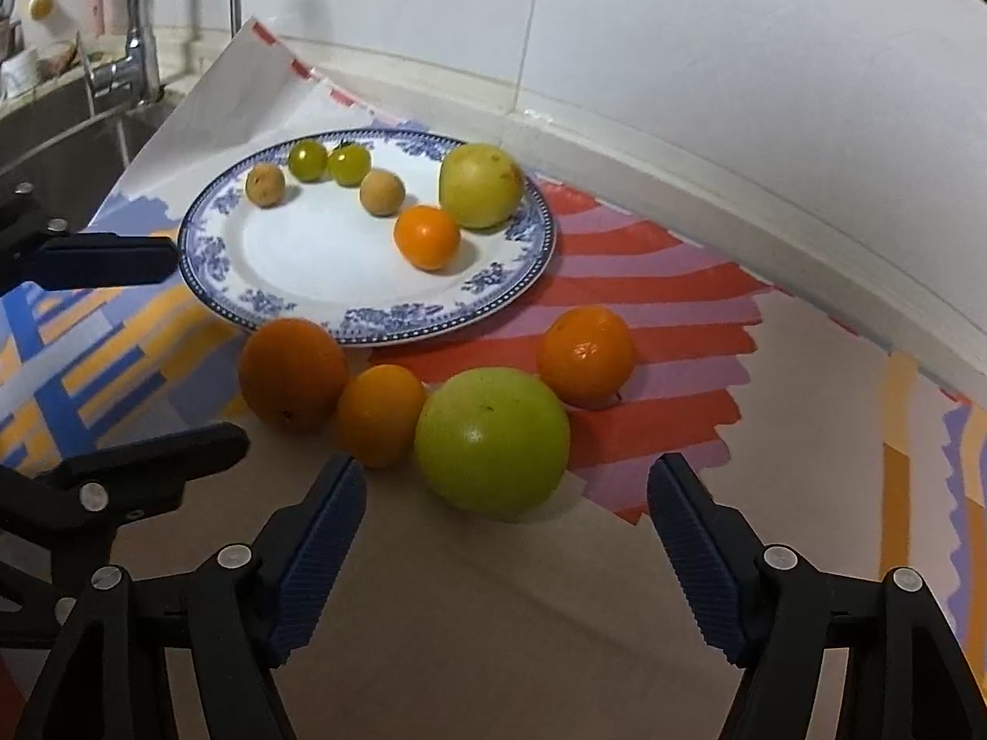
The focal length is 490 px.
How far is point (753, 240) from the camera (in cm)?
27.1
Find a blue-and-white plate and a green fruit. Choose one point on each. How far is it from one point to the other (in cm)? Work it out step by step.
Blue-and-white plate: at (318, 259), depth ≈ 23.9 cm
Green fruit: at (493, 430), depth ≈ 13.4 cm
Offset in the image plane ≈ 11.5 cm
Depth offset = 23.9 - 13.4 = 10.5 cm
Straight-line distance = sqrt(offset in the image plane^2 + depth offset^2) = sqrt(11.5^2 + 10.5^2) = 15.6 cm
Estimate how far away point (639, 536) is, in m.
0.161
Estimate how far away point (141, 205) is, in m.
0.259
